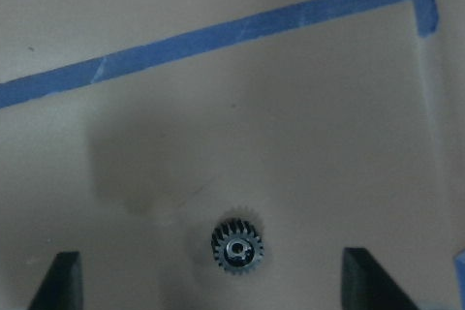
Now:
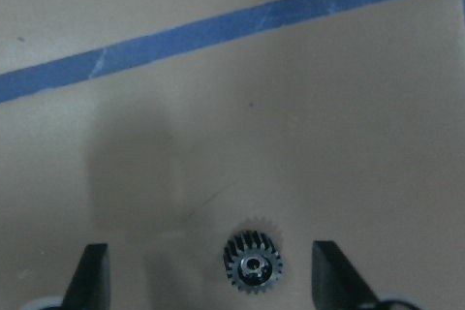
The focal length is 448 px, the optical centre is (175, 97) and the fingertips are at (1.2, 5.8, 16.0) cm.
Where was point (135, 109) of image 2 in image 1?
[131, 111]
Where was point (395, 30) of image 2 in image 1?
[357, 41]
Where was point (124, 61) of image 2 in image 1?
[121, 68]
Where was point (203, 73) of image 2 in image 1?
[191, 78]
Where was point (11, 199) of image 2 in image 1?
[21, 191]
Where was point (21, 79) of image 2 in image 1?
[31, 84]
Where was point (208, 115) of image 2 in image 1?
[196, 116]
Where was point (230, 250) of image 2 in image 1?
[217, 236]
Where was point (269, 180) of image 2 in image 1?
[251, 173]
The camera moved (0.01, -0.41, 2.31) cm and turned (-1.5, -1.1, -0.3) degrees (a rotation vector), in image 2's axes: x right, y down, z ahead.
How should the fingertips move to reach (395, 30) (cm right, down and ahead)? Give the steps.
Match in image 1: (357, 41)
Lens distortion: small
Corrected for the turn = (357, 41) rotated by (1.5, 1.1, 0.3) degrees = (368, 30)
Disparity in x = 368 - 395 = -27 px
Pixels from centre = 368 - 175 = 193 px
Depth = (focal length * move right - pixels from centre * move ahead) / disparity = (448 * 0.01 - 193 * 2.31) / (-27) = (4.48 - 445.83) / (-27) = -441.35 / (-27) = 16.3 cm
Right of the camera = (x - centre x) * depth / focal length = (395 - 175) * 16.3 / 448 = 8.0 cm
Down from the camera = (y - centre y) * depth / focal length = (30 - 97) * 16.3 / 448 = -2.4 cm
From the fingertips = (right, down, depth) - fingertips = (8.0, -2.4, 16.3) - (1.2, 5.8, 16.0) = (6.8, -8.2, 0.3) cm
Between the fingers? no
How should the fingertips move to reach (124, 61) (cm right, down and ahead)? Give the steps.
Match in image 1: (121, 68)
Lens distortion: small
Corrected for the turn = (121, 68) rotated by (1.5, 1.1, 0.3) degrees = (130, 56)
Disparity in x = 130 - 124 = 6 px, too small to triangulate
Estimated depth ~ 16.3 cm
Right of the camera = (x - centre x) * depth / focal length = (124 - 175) * 16.3 / 448 = -1.9 cm
Down from the camera = (y - centre y) * depth / focal length = (61 - 97) * 16.3 / 448 = -1.3 cm
From the fingertips = (right, down, depth) - fingertips = (-1.9, -1.3, 16.3) - (1.2, 5.8, 16.0) = (-3.1, -7.1, 0.3) cm
Between the fingers? no
